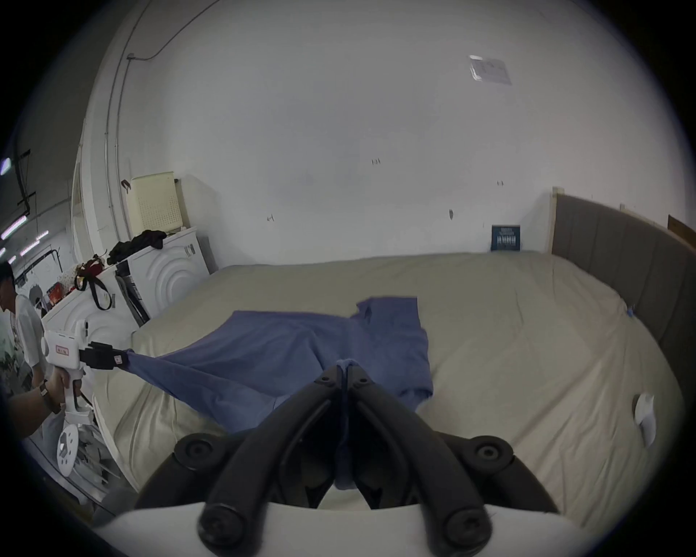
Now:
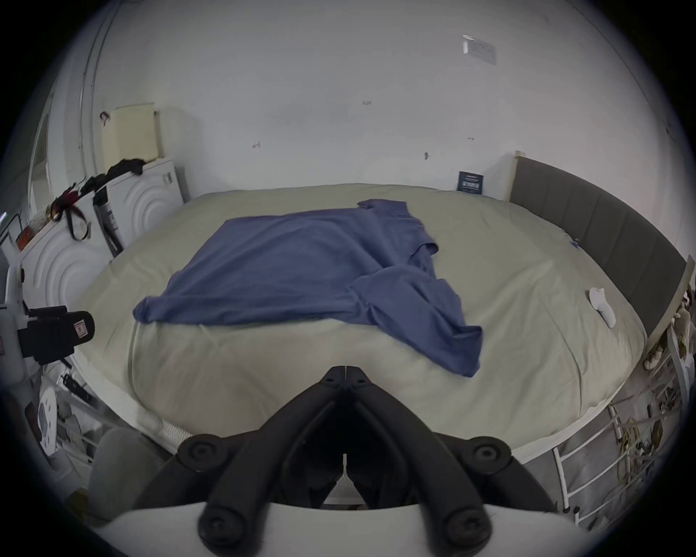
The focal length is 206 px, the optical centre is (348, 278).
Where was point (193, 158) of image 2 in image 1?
[216, 229]
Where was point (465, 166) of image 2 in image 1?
[497, 218]
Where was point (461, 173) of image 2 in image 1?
[494, 228]
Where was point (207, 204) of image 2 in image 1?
[224, 284]
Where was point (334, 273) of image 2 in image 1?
hidden
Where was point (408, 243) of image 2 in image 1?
[396, 384]
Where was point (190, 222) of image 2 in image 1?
[202, 307]
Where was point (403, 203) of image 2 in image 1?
[412, 301]
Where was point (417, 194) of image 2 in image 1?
[440, 271]
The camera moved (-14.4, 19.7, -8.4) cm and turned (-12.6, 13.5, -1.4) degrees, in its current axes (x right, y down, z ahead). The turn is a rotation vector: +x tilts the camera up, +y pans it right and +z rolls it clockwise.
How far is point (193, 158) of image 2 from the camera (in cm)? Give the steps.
In image 1: (216, 229)
Lens distortion: too large to triangulate
Depth ≈ 98.3 cm
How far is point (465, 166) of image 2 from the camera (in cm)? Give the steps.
In image 1: (497, 218)
Lens distortion: too large to triangulate
Depth ≈ 99.0 cm
